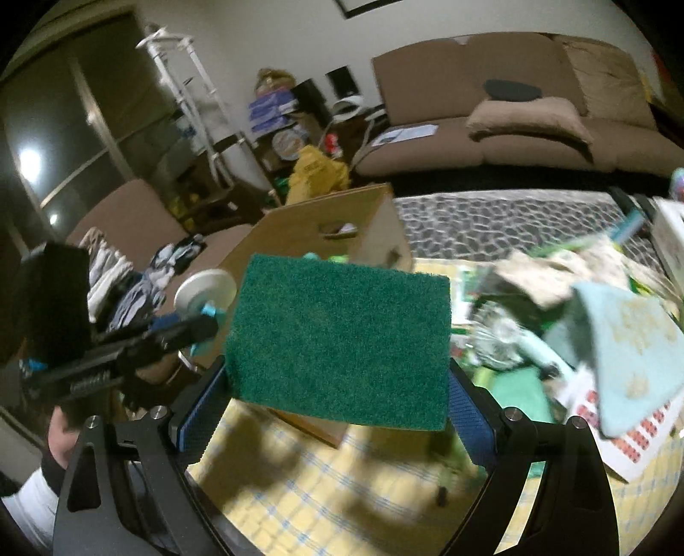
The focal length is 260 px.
Out of the point at (211,424) and the point at (140,356), closest to the camera is the point at (211,424).
Of the two, the point at (287,322) and the point at (199,475), the farther is the point at (199,475).
Along the camera's viewing axis, the point at (439,111) is 117.5 centimeters out.
